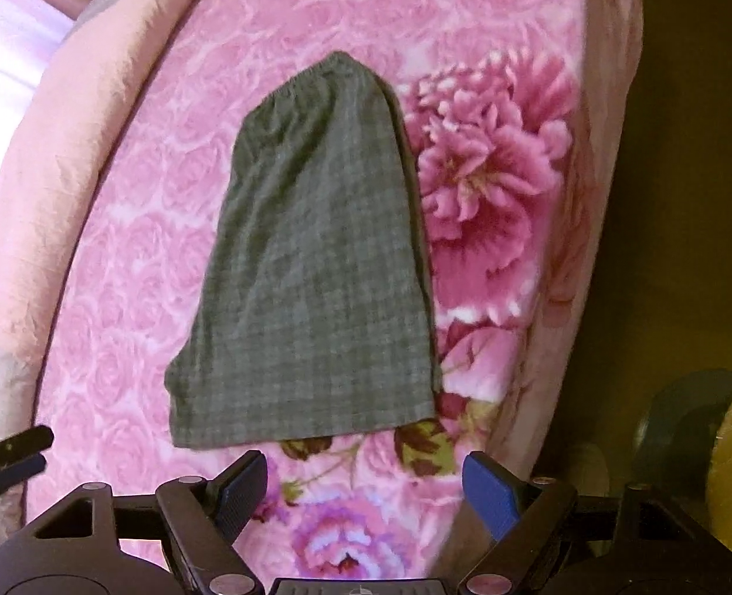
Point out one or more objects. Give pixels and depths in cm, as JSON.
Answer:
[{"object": "long pale pillow", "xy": [27, 195], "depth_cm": 68.3}, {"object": "pink rose-patterned bedspread", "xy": [485, 142], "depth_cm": 35.2}]

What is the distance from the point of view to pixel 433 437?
30.7 cm

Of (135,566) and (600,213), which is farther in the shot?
(600,213)

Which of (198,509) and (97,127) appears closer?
(198,509)

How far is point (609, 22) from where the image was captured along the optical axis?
1.367 ft

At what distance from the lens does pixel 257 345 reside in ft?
1.32

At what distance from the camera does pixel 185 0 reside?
73.5 cm

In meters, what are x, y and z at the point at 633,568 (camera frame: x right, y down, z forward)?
(0.042, 0.041, 0.049)

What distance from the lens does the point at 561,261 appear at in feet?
1.26

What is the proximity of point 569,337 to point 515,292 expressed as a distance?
173 millimetres

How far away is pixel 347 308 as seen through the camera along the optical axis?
1.180 ft

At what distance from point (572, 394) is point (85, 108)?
1.08 meters

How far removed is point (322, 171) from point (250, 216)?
0.09m

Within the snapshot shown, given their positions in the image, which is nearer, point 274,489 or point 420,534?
point 420,534

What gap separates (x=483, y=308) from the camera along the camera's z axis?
1.042ft

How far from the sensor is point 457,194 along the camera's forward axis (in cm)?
35.3

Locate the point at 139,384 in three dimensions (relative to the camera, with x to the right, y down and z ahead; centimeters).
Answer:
(-28.8, 10.5, 49.7)

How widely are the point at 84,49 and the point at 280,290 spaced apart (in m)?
0.95
